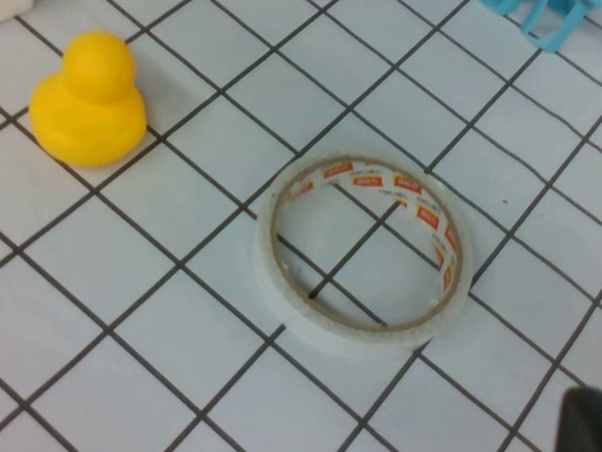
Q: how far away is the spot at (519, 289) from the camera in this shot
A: ~359 mm
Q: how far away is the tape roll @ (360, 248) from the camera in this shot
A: ~348 mm
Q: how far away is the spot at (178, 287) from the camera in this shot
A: ~319 mm
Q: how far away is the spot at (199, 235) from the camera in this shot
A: ~333 mm
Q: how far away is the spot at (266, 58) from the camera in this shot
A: ~388 mm
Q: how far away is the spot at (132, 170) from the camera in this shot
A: ~340 mm
